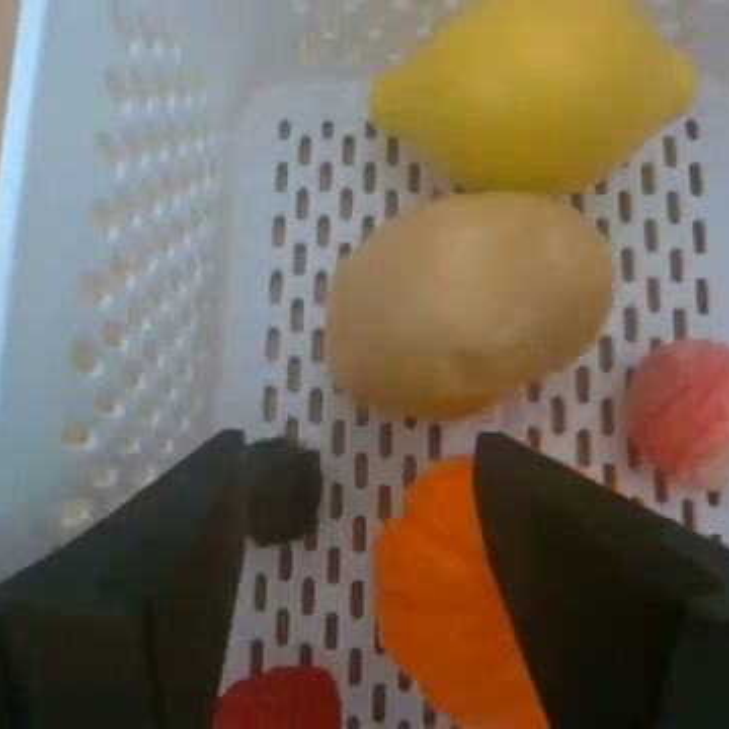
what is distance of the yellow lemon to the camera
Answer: Around 12.8 cm
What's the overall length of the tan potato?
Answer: Around 6.0 cm
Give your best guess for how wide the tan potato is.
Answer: Around 4.1 cm
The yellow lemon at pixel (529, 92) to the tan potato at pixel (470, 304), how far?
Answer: Around 4.4 cm
